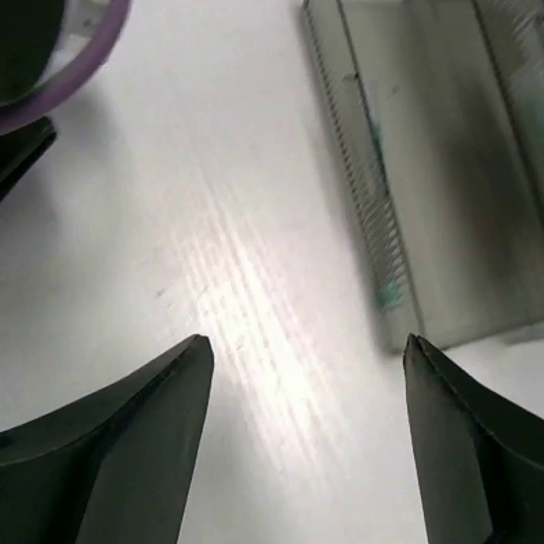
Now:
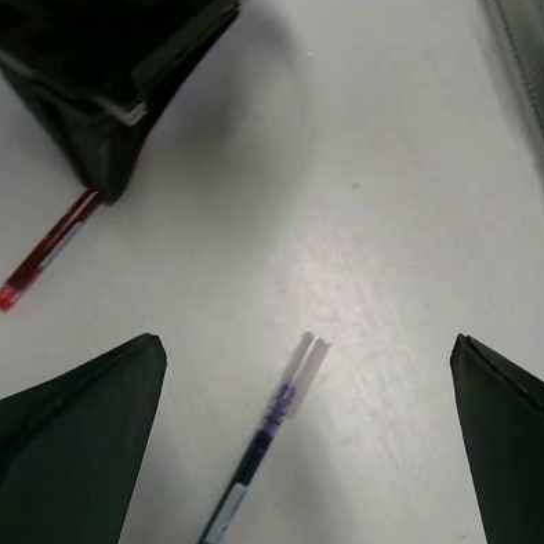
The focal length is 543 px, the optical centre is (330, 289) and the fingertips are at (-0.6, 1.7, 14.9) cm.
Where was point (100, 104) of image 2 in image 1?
out of view
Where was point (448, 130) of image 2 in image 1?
[267, 230]
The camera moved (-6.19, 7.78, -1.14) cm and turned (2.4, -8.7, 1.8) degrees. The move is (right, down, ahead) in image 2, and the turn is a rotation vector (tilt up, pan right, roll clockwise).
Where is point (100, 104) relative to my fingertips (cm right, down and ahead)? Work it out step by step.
Match in image 1: out of view, so can't triangulate
Depth by eye: about 21.3 cm
Right of the camera: about -9.1 cm
Down from the camera: about -7.4 cm
From the fingertips = (right, down, depth) - fingertips = (-9.1, -7.4, 21.3) - (-0.6, 1.7, 14.9) = (-8.5, -9.1, 6.4) cm
Between the fingers? no
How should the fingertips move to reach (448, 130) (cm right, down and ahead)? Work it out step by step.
Match in image 1: (267, 230)
Lens distortion: small
Corrected for the turn = (267, 230) rotated by (-2.4, 8.7, -1.8) degrees = (348, 254)
Shift in y = 254 - 130 = 124 px
Pixels from centre = 254 - 289 = -35 px
Depth = (focal length * move down - pixels from centre * move ahead) / shift = (543 * 7.78 - (-35) * (-1.14)) / 124 = (4224.54 - 39.9) / 124 = 4184.64 / 124 = 33.7 cm
Right of the camera = (x - centre x) * depth / focal length = (448 - 330) * 33.7 / 543 = 7.3 cm
Down from the camera = (y - centre y) * depth / focal length = (130 - 289) * 33.7 / 543 = -9.9 cm
From the fingertips = (right, down, depth) - fingertips = (7.3, -9.9, 33.7) - (-0.6, 1.7, 14.9) = (7.9, -11.6, 18.8) cm
Between the fingers? no
